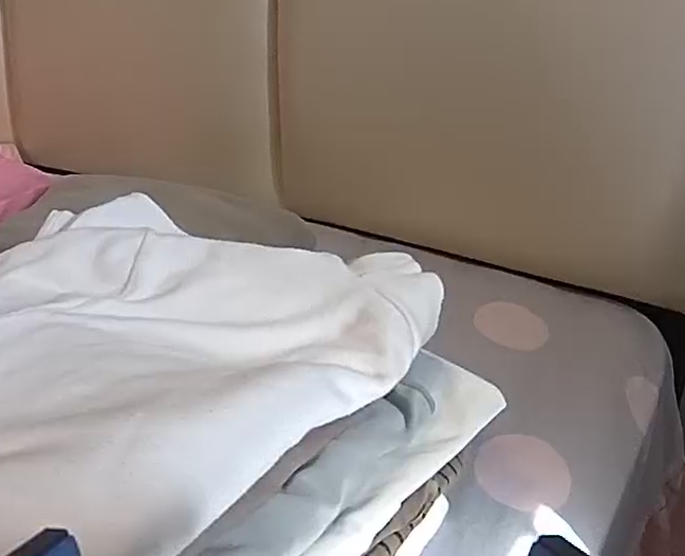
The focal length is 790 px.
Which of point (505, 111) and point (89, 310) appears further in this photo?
point (505, 111)

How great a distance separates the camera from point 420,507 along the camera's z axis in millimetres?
432

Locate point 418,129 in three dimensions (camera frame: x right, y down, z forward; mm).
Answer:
(75, -148, 778)

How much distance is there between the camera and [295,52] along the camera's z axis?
2.675 feet

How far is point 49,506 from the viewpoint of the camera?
245 mm

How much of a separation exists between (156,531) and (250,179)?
69.0 cm

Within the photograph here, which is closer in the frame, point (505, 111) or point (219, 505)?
point (219, 505)

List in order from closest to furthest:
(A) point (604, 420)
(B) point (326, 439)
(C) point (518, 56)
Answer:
(B) point (326, 439) → (A) point (604, 420) → (C) point (518, 56)

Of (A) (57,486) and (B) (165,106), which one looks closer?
(A) (57,486)

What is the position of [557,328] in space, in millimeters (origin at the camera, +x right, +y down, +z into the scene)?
(194, 43, 698)

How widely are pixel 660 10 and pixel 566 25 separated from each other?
8.7 cm

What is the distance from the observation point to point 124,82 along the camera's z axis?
3.111 ft

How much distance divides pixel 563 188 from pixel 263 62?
34.6 centimetres

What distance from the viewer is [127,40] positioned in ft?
3.02

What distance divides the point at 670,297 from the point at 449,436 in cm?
40.6

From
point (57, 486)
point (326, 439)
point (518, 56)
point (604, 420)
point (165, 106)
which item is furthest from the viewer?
point (165, 106)

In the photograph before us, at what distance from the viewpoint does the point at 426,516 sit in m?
0.44

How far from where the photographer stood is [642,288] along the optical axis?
72.8 cm

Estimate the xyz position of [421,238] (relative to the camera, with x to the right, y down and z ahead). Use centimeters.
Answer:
(8.2, -4.2, 82.7)

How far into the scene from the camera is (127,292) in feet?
1.34

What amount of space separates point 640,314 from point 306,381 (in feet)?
1.71

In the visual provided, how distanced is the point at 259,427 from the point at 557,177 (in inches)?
19.98

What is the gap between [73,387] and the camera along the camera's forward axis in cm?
31.5
